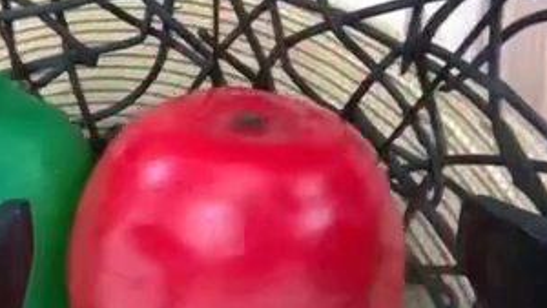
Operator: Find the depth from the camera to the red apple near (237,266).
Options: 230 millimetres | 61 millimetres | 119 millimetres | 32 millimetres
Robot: 119 millimetres
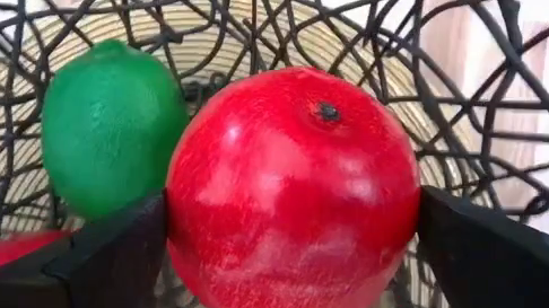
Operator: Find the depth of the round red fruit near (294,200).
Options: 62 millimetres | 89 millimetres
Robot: 89 millimetres
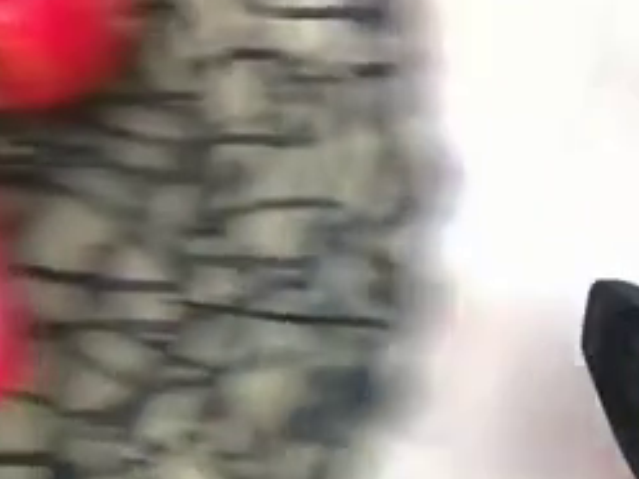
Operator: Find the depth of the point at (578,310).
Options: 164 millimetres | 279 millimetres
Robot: 279 millimetres
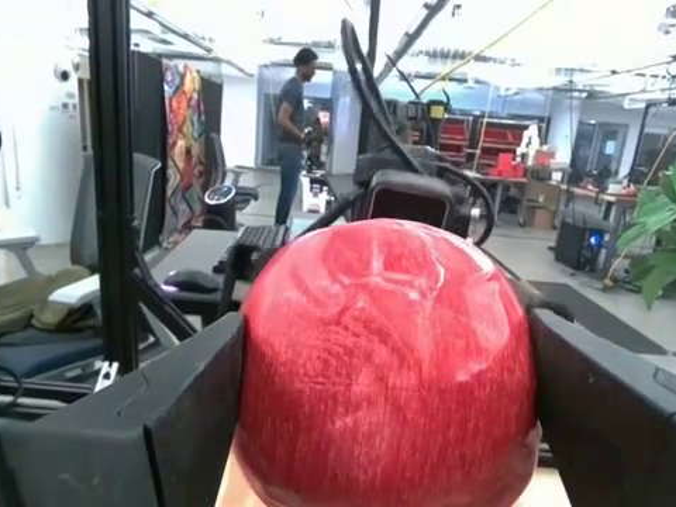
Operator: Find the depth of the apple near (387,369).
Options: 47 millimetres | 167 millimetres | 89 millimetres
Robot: 89 millimetres
